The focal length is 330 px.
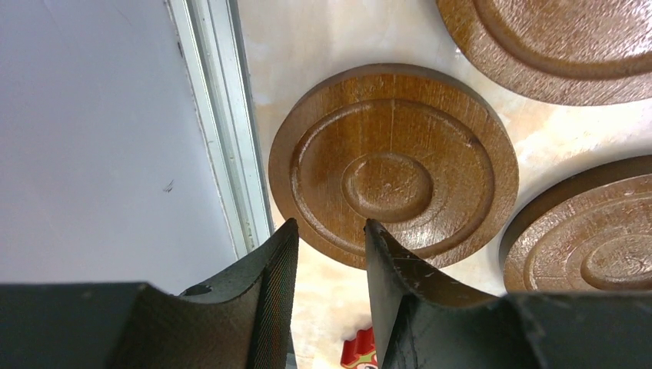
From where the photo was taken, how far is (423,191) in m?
0.149

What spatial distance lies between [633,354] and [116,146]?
187 mm

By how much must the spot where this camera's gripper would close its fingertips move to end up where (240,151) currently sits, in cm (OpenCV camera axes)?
(-5.6, -4.0, 5.4)

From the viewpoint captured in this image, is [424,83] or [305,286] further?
[305,286]

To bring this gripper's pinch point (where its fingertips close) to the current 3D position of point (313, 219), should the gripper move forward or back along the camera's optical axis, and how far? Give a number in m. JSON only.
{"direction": "forward", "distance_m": 0.020}

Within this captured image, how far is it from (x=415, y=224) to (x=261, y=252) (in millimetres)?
84

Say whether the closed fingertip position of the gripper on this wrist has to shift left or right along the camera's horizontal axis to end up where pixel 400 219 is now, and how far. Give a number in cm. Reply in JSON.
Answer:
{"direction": "right", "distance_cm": 3.3}

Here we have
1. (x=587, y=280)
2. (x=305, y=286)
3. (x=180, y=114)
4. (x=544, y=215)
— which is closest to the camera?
(x=544, y=215)

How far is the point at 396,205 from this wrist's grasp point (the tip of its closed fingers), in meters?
0.033

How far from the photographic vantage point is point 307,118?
0.137m

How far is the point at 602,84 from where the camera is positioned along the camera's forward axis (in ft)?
0.355

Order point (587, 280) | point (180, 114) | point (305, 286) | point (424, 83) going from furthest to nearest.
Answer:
point (305, 286) → point (180, 114) → point (587, 280) → point (424, 83)

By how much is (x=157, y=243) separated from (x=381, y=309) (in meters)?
0.150

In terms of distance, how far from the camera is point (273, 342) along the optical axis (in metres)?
0.083

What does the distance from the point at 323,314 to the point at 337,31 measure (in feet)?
0.625

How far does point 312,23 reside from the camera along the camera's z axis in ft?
0.404

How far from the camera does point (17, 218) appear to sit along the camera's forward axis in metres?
0.122

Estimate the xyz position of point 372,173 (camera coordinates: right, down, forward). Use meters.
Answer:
(0.018, -0.005, 0.149)

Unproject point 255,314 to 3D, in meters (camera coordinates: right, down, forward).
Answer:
(-0.015, 0.025, 0.064)

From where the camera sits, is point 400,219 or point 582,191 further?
point 400,219

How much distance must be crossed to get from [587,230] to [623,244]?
2.1cm

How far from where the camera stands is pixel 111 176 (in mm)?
158

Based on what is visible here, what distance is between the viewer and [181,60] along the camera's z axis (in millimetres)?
193

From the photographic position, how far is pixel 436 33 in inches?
4.61

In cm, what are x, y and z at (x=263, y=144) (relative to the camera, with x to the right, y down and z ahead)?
(-3.3, -1.9, 16.1)

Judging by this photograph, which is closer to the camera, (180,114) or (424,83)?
(424,83)

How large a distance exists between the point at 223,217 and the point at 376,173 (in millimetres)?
155
